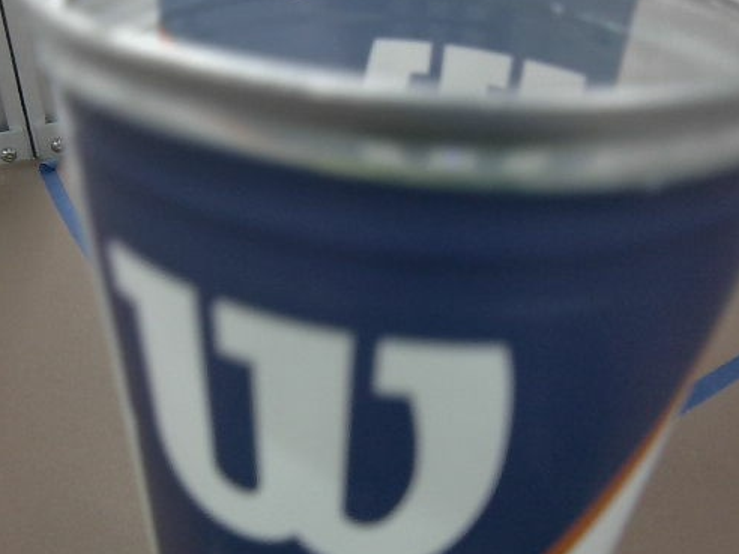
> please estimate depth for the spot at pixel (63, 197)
43.4 cm
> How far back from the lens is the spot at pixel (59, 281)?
36.6 cm
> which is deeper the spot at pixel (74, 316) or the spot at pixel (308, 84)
the spot at pixel (74, 316)
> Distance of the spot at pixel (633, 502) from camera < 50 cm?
yes
